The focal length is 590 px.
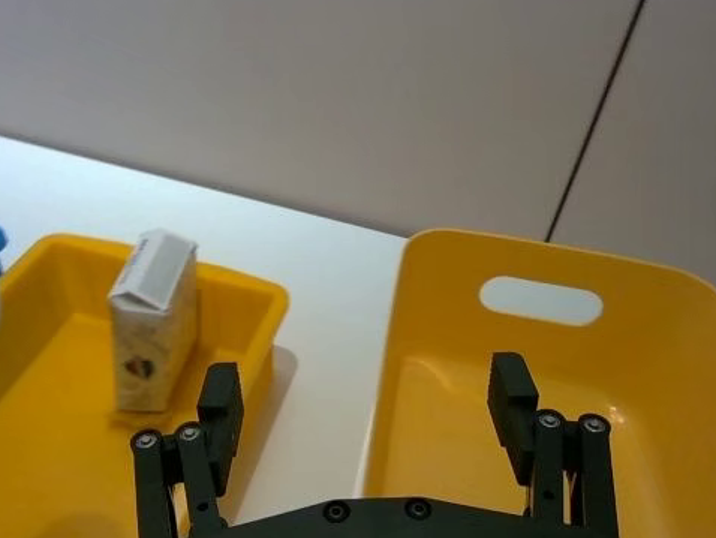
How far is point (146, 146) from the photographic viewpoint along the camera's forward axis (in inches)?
22.95

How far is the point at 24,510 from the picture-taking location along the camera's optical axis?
0.322m

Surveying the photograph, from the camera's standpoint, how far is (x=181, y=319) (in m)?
0.356

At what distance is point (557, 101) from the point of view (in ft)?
1.506

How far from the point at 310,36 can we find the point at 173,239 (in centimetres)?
22.2

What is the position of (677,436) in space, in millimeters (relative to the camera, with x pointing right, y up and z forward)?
(203, -107, 373)

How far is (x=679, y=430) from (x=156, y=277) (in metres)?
0.335

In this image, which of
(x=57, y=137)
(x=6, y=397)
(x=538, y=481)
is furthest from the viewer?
(x=57, y=137)

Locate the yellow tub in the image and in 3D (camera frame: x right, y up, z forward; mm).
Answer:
[565, 252], at (131, 10, 377)

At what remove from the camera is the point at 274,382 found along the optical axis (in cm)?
41.6

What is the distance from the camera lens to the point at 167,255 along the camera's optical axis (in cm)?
33.9

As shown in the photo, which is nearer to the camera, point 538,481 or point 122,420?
point 538,481

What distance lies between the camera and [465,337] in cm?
43.1

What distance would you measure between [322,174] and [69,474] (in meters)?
0.332

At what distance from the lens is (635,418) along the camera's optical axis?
41.8cm

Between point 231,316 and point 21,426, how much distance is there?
14.8cm

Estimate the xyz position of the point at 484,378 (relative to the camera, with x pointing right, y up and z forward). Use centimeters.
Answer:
(9.4, -8.2, 43.9)

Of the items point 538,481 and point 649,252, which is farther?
point 649,252
